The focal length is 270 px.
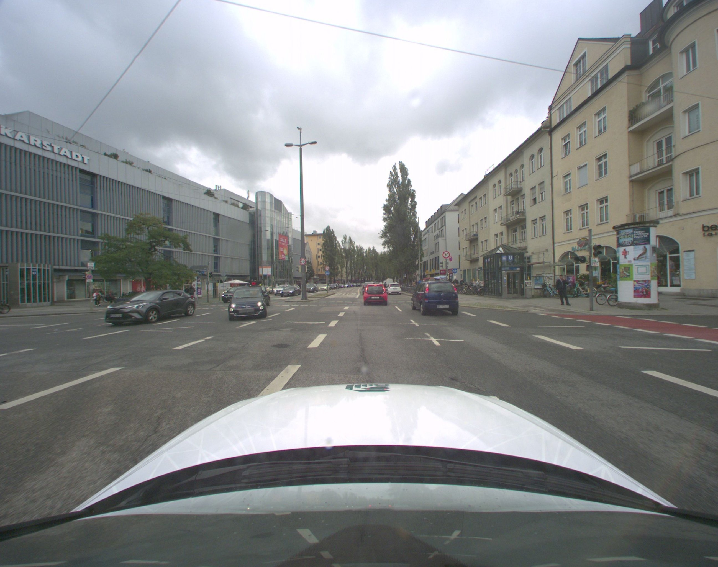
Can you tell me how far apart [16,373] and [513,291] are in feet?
84.4

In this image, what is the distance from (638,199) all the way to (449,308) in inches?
825

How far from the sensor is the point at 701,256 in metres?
16.0

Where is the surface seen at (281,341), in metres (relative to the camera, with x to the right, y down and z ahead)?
(-2.19, 1.56, 7.17)

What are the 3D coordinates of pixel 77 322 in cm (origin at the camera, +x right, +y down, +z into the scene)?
(-1455, 202, 1363)

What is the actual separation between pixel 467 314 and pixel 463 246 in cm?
4814

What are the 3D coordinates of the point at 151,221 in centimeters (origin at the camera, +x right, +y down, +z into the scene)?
(-2286, -642, 2885)

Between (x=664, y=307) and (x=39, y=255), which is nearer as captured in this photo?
(x=664, y=307)

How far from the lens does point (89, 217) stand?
37144mm

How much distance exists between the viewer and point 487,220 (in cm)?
4630

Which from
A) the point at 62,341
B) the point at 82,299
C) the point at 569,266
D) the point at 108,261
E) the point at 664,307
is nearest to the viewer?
the point at 62,341

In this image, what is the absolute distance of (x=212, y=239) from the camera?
189 feet

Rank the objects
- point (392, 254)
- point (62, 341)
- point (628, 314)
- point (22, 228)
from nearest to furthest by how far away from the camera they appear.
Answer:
point (62, 341) < point (628, 314) < point (22, 228) < point (392, 254)

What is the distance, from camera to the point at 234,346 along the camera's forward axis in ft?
21.9

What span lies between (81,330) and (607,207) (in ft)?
116

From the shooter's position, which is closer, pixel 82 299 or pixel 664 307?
pixel 664 307

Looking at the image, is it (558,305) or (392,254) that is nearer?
(558,305)

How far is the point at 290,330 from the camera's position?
29.1ft

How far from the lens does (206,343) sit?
715 cm

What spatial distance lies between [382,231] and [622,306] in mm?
56629

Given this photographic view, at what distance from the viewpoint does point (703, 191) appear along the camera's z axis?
51.9ft

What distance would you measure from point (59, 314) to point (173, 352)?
879 inches

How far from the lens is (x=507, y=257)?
20659 millimetres
